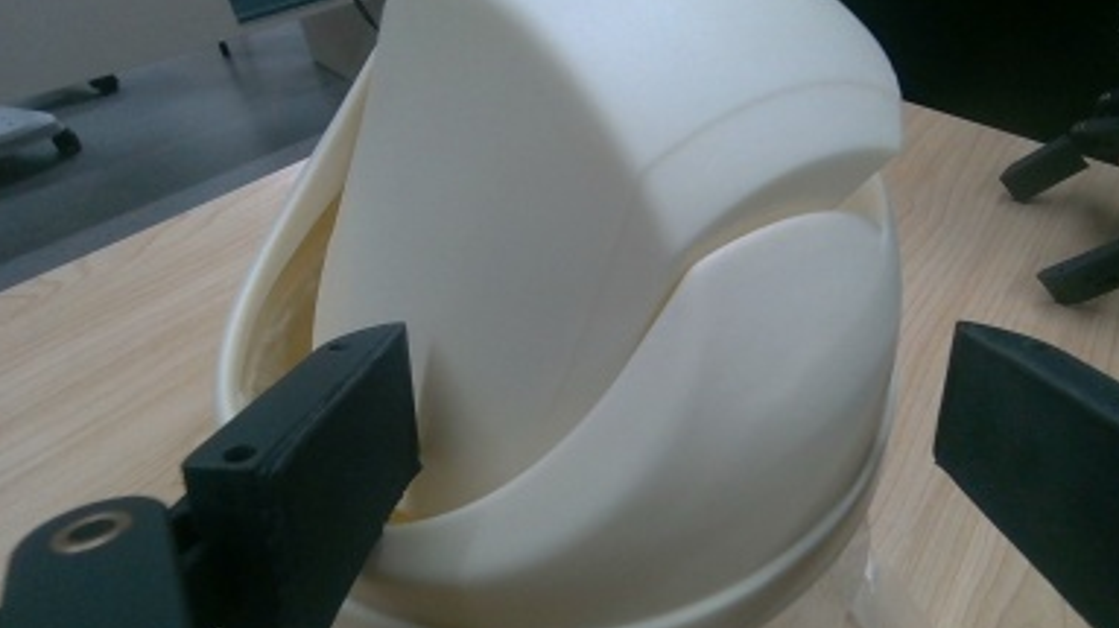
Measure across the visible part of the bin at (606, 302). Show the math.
Physical size ≈ 11.8 cm
Edge pixels: (232, 318), (898, 318)
Size in pixels = 898 - 232 = 666 px
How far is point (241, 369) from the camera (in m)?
0.11
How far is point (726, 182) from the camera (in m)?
0.08
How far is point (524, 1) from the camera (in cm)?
8.4
